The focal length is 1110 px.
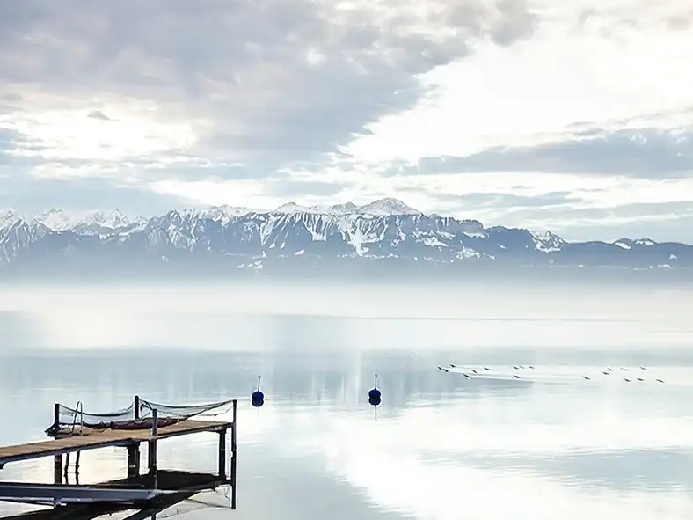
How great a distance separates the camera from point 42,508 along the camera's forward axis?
37.6 m

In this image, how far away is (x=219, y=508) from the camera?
39.1 m

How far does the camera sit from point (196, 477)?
4415 cm

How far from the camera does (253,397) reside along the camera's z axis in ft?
258

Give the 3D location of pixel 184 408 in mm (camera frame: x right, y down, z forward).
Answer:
(-6483, 5909, 45243)

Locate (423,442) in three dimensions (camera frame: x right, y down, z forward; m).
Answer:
(4.01, 9.39, 58.64)

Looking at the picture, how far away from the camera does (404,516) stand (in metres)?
37.2

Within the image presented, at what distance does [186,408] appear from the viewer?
45528 mm

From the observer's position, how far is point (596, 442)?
5886 centimetres

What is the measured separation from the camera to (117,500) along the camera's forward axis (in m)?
34.7

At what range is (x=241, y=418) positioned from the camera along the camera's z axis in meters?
72.3

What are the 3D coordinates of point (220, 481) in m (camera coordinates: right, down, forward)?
(-4.83, 8.46, 43.58)
